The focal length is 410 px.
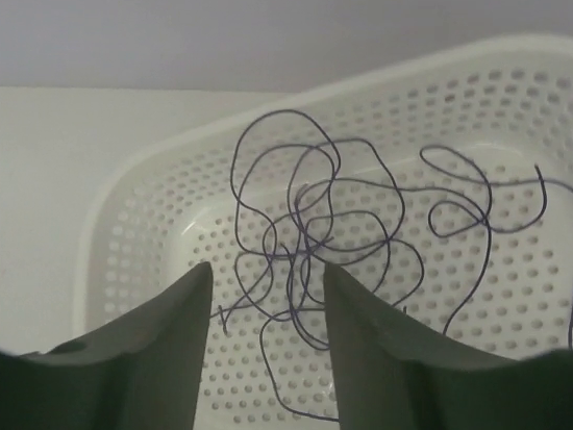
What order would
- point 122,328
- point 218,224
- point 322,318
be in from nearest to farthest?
point 122,328, point 322,318, point 218,224

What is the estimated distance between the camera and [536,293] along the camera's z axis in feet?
0.868

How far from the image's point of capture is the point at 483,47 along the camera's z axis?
0.236 meters

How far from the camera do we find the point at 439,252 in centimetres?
29.0

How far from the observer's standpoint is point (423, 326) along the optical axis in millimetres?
91

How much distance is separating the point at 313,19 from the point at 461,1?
8.9cm

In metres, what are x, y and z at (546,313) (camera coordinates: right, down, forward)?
(0.164, 0.063, 0.260)

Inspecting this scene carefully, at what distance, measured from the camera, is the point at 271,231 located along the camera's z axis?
334mm

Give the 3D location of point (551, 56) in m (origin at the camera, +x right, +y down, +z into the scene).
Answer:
(0.143, -0.085, 0.228)

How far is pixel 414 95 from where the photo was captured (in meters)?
0.264

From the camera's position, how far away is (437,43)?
0.270 m

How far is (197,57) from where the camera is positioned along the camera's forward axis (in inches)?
13.76

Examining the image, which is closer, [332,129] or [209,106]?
[332,129]

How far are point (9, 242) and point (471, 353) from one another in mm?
498

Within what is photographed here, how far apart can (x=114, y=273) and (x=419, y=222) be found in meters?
0.231

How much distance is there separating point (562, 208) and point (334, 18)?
191 millimetres

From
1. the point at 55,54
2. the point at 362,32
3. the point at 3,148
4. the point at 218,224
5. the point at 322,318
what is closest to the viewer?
the point at 362,32

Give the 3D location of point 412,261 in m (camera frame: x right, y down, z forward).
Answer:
(0.090, 0.034, 0.294)

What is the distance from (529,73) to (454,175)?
8.1cm

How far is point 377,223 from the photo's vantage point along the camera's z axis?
308 mm

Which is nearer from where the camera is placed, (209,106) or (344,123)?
(344,123)

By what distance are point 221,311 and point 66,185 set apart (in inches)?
9.44

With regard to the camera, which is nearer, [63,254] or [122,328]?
[122,328]
